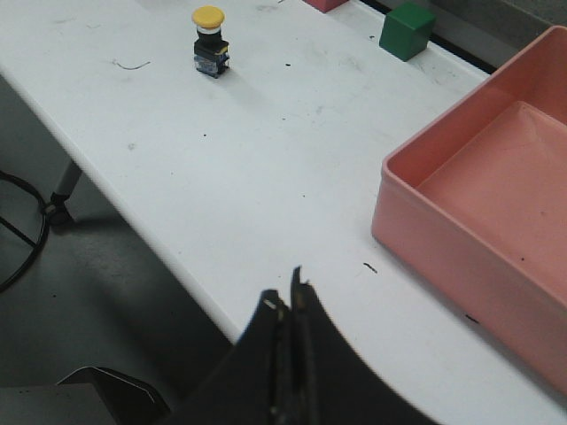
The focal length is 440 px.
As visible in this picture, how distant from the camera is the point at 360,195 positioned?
18.20 inches

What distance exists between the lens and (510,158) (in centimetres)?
49.4

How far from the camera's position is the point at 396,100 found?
21.67 inches

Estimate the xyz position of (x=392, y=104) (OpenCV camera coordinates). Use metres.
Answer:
(0.140, -0.121, 0.545)

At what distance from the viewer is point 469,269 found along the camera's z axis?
34.4 cm

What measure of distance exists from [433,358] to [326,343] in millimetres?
323

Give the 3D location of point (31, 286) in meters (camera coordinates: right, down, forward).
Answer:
(-0.645, 0.218, 1.139)

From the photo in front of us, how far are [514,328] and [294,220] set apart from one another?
0.691 ft

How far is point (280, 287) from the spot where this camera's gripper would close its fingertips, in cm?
28.4

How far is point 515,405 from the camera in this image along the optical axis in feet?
1.137

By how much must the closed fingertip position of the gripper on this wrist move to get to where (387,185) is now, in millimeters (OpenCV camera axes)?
(85, -46, 242)

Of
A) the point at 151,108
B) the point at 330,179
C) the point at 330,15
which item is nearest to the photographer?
the point at 330,179

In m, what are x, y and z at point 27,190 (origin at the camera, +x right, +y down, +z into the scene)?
(-0.742, -0.033, 1.288)

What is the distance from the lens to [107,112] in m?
0.512

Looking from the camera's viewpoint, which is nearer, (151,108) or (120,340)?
(151,108)

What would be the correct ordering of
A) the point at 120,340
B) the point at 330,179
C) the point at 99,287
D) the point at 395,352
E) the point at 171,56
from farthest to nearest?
the point at 99,287 → the point at 120,340 → the point at 171,56 → the point at 330,179 → the point at 395,352

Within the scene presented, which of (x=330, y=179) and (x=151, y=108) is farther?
(x=151, y=108)

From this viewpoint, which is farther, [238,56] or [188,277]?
[238,56]

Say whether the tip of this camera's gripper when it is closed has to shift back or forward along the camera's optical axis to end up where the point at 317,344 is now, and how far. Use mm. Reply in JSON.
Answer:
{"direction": "back", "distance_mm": 33}

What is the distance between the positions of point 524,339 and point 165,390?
2.837 ft

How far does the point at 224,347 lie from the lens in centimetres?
106.9

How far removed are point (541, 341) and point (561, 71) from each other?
0.328m

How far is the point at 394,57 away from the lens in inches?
23.60

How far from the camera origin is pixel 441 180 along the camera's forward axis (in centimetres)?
47.1

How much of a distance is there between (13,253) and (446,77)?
1.158 m

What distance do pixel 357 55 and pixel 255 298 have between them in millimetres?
378

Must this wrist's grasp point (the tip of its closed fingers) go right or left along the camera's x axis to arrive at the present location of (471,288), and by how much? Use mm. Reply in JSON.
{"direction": "right", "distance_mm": 151}
